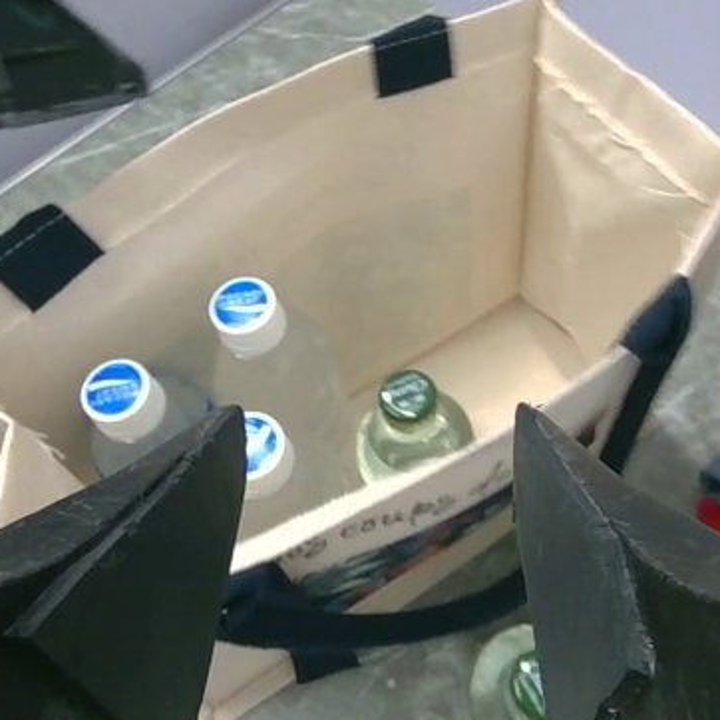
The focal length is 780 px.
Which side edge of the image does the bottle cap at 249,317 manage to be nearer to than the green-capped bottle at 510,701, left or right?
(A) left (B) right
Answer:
A
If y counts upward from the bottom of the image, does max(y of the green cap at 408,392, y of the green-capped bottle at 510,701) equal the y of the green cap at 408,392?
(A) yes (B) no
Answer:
A
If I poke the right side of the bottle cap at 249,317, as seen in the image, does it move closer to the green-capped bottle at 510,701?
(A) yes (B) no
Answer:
B
